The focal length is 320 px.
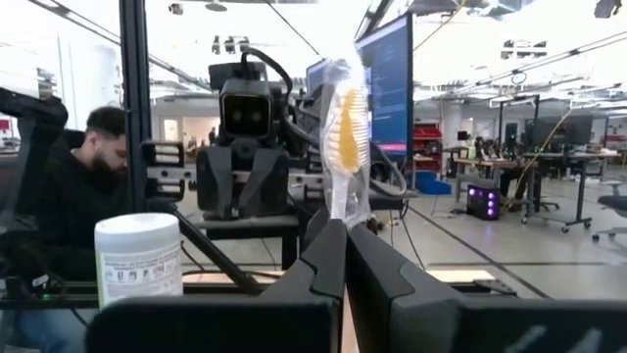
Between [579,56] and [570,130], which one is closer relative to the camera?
[570,130]

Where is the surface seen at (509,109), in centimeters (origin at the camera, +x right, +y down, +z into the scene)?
(323.9, -113.9, 522.0)

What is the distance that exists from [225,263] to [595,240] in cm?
468.7

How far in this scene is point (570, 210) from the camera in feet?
15.045

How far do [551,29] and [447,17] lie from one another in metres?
1.548

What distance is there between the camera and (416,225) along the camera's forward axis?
4364mm

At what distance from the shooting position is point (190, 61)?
494.6 cm

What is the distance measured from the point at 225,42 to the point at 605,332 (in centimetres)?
553.1

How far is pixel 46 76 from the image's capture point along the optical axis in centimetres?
371.5

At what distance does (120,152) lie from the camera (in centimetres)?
110.6

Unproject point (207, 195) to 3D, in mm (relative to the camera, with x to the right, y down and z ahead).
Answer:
(-91, 15, 270)

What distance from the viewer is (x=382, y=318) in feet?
0.210

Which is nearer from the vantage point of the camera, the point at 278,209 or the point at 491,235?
the point at 278,209

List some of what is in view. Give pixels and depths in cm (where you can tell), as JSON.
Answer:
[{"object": "white wipes tub", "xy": [137, 260], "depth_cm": 41.5}, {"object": "person", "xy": [84, 186]}, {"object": "wrapped toothbrush", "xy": [345, 147], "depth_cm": 12.3}]

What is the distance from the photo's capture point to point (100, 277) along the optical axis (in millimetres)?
422

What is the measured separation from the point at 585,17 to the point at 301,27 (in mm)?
4104

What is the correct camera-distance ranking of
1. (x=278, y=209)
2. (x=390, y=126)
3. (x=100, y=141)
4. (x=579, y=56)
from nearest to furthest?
(x=278, y=209), (x=390, y=126), (x=100, y=141), (x=579, y=56)

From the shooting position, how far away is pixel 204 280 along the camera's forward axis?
28.38 inches
